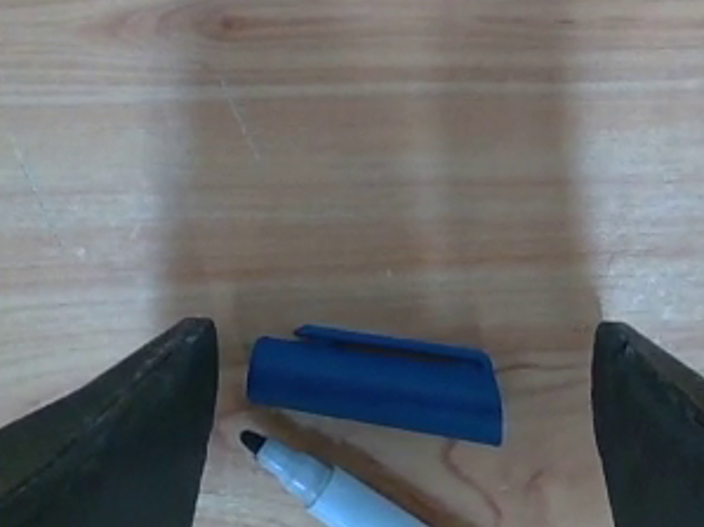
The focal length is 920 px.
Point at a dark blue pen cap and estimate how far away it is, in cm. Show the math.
Position in the image: (413, 384)
Opposite edges: (250, 358), (501, 400)
Apparent span = √((501 − 250)² + (400 − 358)²) = 254 px
Actual span ≈ 4.1 cm
Distance from the camera = focal length × actual span / apparent span = 920 × 4.1 / 254 = 14.9 cm
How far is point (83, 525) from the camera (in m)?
0.09
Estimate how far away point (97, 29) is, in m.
0.14
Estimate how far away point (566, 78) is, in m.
0.14
